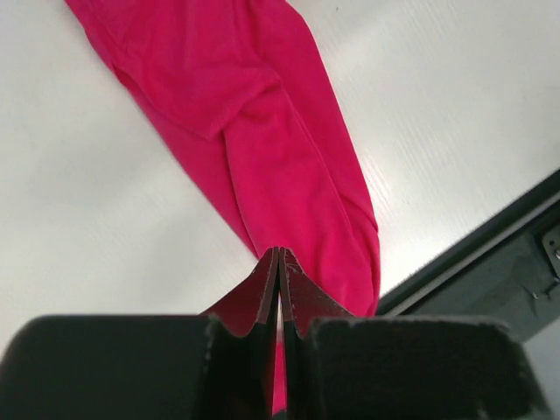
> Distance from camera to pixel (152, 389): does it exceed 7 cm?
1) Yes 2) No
2)
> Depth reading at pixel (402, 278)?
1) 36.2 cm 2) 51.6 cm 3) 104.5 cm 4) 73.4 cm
1)
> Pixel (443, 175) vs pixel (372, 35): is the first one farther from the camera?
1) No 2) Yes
2)
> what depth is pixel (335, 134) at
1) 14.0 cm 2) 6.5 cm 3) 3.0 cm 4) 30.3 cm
4)
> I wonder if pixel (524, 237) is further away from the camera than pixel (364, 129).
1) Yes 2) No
1)
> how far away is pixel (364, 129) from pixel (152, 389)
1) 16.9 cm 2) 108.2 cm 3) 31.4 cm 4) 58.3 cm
3)
